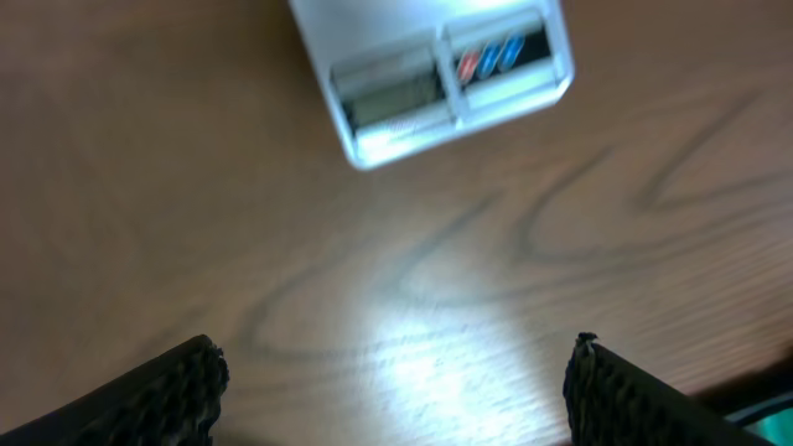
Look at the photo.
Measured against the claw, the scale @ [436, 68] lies right.
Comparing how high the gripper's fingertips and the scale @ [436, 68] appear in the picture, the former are lower.
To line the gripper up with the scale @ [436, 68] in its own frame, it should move 2 centimetres right and 5 centimetres up.
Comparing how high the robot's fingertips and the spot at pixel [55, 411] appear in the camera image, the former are higher.
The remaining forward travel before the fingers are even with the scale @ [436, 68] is 20 centimetres.
